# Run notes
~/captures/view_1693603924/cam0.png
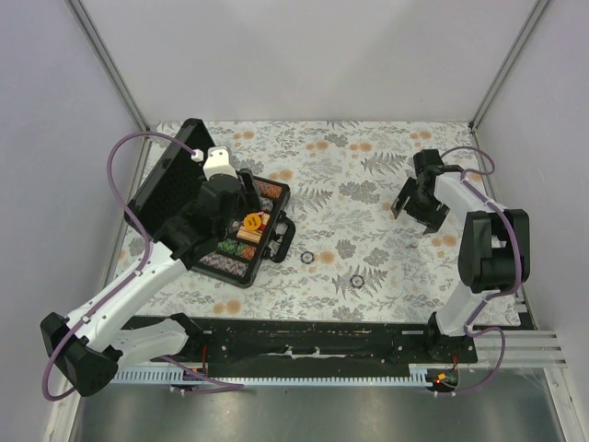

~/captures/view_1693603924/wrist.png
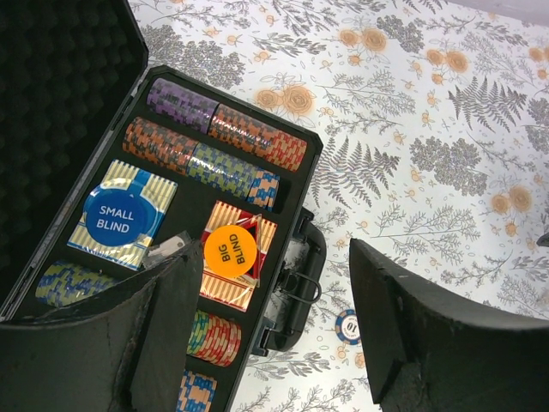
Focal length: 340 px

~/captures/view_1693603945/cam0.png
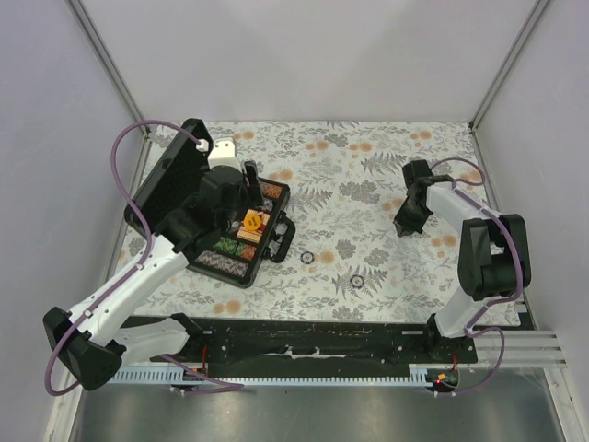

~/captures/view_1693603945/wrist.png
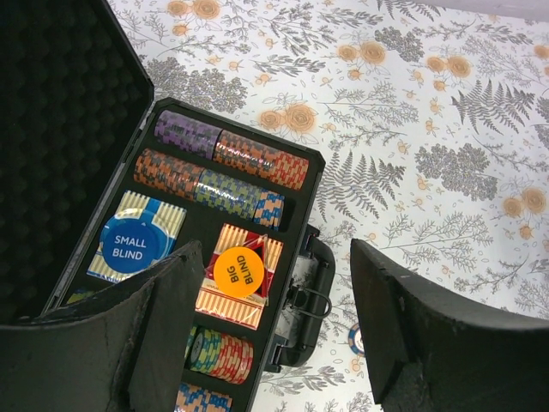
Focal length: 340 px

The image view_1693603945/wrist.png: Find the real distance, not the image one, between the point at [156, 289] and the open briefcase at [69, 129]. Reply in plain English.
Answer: They're about 27.5 centimeters apart.
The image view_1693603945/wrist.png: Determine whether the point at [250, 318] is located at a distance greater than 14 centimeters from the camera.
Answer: Yes.
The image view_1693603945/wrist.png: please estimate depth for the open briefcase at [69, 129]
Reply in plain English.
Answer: Looks like 30.2 centimeters.
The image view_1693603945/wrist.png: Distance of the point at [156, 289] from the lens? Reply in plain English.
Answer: Roughly 9.5 centimeters from the viewpoint.
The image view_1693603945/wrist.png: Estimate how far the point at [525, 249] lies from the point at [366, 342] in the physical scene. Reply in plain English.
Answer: That's roughly 46.5 centimeters.
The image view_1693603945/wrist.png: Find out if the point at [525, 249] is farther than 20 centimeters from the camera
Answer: Yes.
